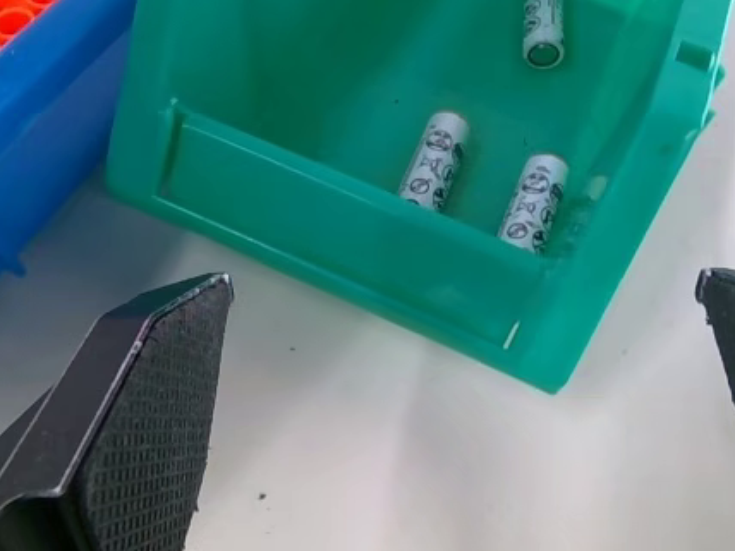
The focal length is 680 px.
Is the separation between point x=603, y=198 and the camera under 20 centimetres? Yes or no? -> Yes
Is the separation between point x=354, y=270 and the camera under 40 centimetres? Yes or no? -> Yes
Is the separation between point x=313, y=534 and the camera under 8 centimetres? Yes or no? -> No
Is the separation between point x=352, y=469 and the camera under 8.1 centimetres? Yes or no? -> No
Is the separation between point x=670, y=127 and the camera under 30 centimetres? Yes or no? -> Yes
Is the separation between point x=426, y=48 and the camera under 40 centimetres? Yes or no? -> Yes
